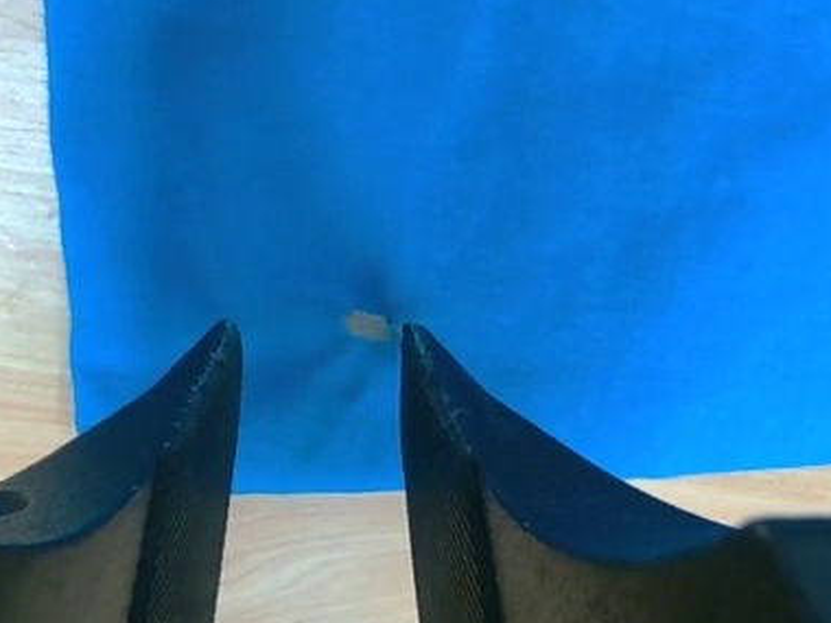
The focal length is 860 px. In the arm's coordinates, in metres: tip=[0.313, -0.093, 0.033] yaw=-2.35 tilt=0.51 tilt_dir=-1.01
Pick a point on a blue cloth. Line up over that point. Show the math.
Blue cloth: at (565, 36)
Spot straight below the gripper: (313, 327)
Error right in the image ≈ 0.041 m
Error up in the image ≈ 0.053 m
Image right, in the arm's axes = (cos(yaw), sin(yaw)) = (cos(-2.35), sin(-2.35)) = (-0.703, -0.711)
Image up, in the arm's axes = (-sin(yaw), cos(yaw)) = (0.711, -0.703)
Move = error right · image right + error up · image up = 0.041 · (-0.703, -0.711) + 0.053 · (0.711, -0.703) = (0.009, -0.066) m
Goal = tip + move = (0.313, -0.093) + (0.009, -0.066) = (0.322, -0.159) m
Distance to move = √(0.009² + (-0.066)²) = 0.067 m
Lined up before the move (within 0.02 m)? 0.067 ≥ 0.02, so no
